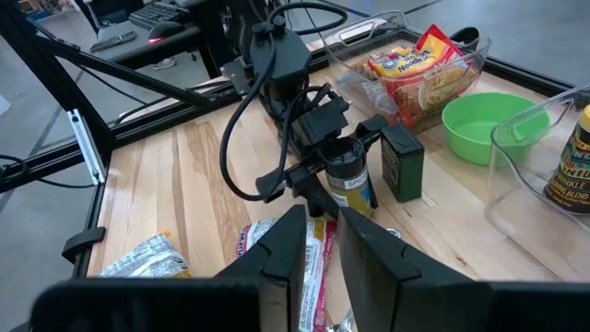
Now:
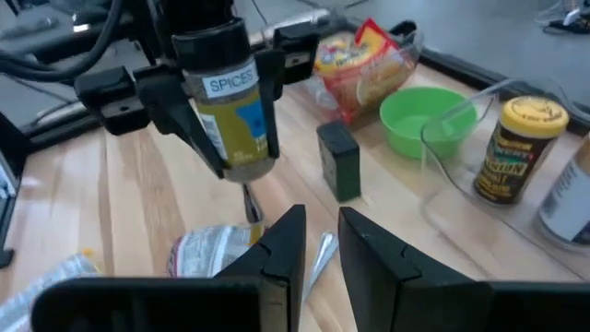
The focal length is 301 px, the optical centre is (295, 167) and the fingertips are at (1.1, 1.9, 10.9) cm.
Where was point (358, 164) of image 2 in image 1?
[421, 165]
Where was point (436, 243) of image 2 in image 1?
[503, 248]
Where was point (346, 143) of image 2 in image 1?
[411, 144]
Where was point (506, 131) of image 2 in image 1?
[586, 134]
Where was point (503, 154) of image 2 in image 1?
[582, 159]
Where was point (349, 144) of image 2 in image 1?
[415, 145]
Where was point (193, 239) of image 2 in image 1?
[260, 227]
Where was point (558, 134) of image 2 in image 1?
out of view
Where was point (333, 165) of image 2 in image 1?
[396, 165]
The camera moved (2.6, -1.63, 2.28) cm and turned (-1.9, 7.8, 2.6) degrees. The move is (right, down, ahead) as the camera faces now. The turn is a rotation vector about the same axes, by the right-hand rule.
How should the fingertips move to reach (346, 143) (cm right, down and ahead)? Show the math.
In image 1: (411, 144)
Lens distortion: small, but the point shifts too little to triangulate reliably
Depth ≈ 32.0 cm
Right of the camera = (x − centre x) × depth / focal length = (346 − 295) × 32.0 / 301 = 5.4 cm
Down from the camera = (y − centre y) × depth / focal length = (143 − 167) × 32.0 / 301 = -2.6 cm
Offset = (right, down, depth) − fingertips = (5.4, -2.6, 32.0) − (1.1, 1.9, 10.9) = (4.3, -4.5, 21.1) cm
Is that point where the fingertips would close? no
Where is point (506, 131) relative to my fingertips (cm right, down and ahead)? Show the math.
In image 1: (586, 134)
Lens distortion: small
With the camera's turn undone = (586, 134) rotated by (1.9, -7.8, -2.6) degrees = (515, 117)
Disparity in y = 117 − 131 = -14 px
Pixels from centre = 117 − 167 = -50 px
Depth = (focal length × move down − pixels from centre × move ahead) / disparity = (301 × (-1.63) − (-50) × 2.28) / (-14) = (-490.63 − (-114)) / (-14) = -376.63 / (-14) = 26.9 cm
Right of the camera ≈ 19.1 cm
Down from the camera ≈ -3.3 cm
Offset = (right, down, depth) − fingertips = (19.1, -3.3, 26.9) − (1.1, 1.9, 10.9) = (18.0, -5.2, 16.0) cm
Is that point where the fingertips would close? no
